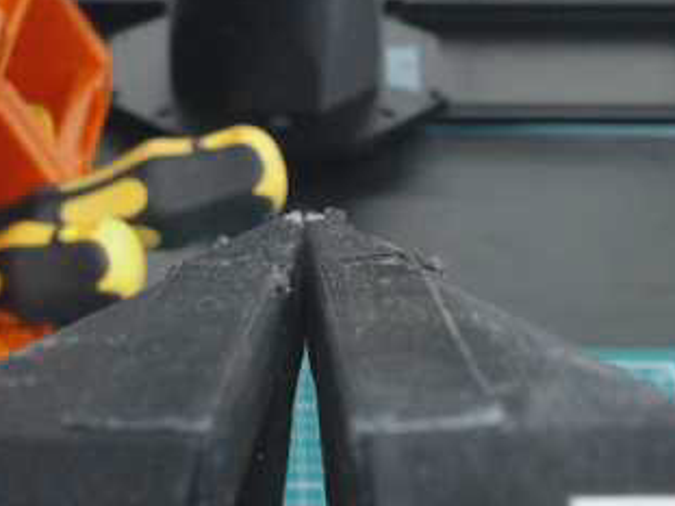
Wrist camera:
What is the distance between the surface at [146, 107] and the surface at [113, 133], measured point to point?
The distance is about 0.024 meters.
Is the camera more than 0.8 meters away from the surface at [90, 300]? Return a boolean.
false
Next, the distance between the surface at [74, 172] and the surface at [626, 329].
Close to 0.351 meters.
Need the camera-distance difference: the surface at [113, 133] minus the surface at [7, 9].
Roughly 0.426 meters.
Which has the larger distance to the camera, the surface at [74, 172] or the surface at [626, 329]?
The surface at [74, 172] is more distant.
